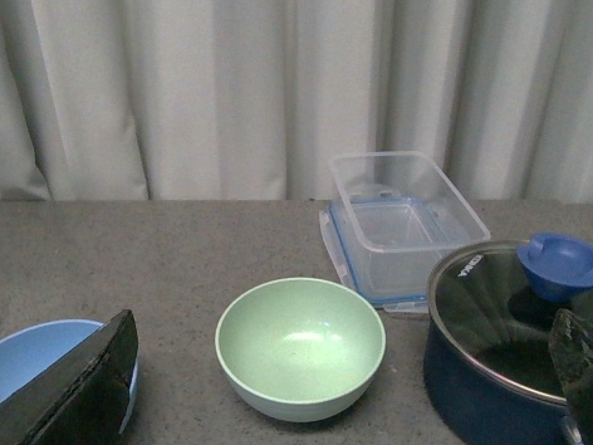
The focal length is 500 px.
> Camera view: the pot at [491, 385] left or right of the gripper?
The pot at [491, 385] lies to the gripper's right.
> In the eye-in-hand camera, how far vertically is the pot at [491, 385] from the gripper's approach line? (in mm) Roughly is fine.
For the arm to point straight at the pot at [491, 385], its up/down shift in the gripper's own frame is 190 mm down.
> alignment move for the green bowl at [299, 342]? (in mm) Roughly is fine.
Relative to where the gripper currently aims, the green bowl at [299, 342] lies 3 mm to the left and 256 mm down.
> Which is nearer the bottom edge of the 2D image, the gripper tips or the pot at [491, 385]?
The pot at [491, 385] is closer to the bottom edge than the gripper tips.
